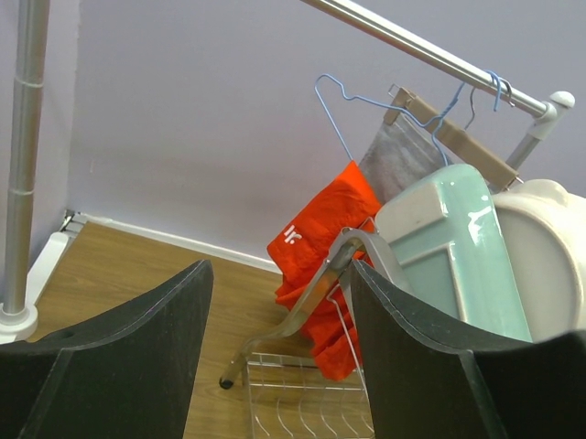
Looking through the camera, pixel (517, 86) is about 666 millimetres away.
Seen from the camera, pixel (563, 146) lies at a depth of 751 millimetres.
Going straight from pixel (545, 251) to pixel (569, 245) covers 15 millimetres.
